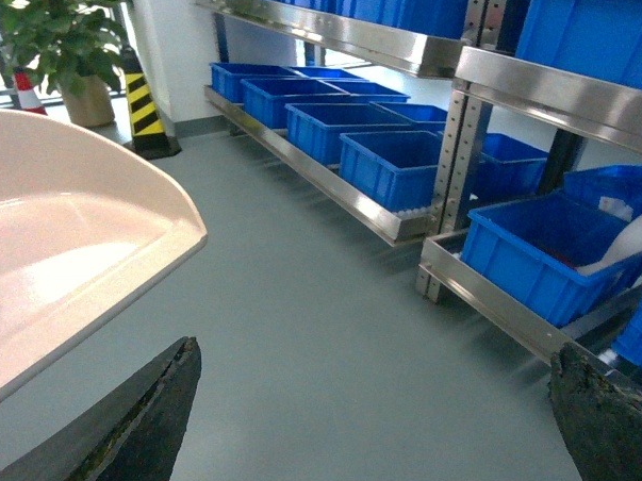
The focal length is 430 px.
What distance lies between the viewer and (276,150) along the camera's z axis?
6.941 feet

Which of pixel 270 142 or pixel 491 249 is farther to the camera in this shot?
pixel 270 142

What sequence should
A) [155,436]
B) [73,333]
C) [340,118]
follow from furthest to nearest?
[340,118] > [73,333] > [155,436]

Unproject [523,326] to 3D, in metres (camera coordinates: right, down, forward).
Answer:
(0.530, 0.225, 1.092)

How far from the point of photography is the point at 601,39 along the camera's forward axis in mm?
796

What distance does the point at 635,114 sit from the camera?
2.438ft

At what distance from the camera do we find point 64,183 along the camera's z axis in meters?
0.30

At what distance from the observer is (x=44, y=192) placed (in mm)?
301

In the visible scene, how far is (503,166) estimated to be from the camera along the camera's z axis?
5.536 ft

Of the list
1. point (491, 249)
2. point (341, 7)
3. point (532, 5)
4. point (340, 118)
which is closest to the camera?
point (532, 5)

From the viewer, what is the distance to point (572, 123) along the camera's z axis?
33.46 inches

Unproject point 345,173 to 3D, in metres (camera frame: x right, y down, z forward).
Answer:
(0.097, -0.261, 1.695)

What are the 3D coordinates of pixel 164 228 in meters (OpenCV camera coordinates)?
(-0.103, -0.008, 0.287)

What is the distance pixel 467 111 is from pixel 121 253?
1.16m

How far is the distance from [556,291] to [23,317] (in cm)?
107.1

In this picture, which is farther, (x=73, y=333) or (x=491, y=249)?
(x=491, y=249)

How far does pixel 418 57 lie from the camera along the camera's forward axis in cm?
114.8

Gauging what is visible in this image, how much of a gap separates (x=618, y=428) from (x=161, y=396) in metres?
0.09

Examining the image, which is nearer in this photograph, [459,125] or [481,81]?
[481,81]

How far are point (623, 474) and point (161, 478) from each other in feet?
0.29

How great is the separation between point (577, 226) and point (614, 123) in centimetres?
71.1

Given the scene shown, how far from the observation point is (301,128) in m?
1.91

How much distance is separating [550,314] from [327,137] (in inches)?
42.62
